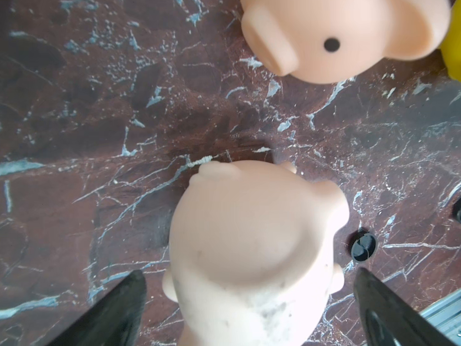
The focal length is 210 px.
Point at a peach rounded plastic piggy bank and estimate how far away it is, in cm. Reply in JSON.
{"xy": [252, 277], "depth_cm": 9.2}
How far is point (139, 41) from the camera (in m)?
0.145
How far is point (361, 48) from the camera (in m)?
0.098
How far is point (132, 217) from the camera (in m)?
0.170
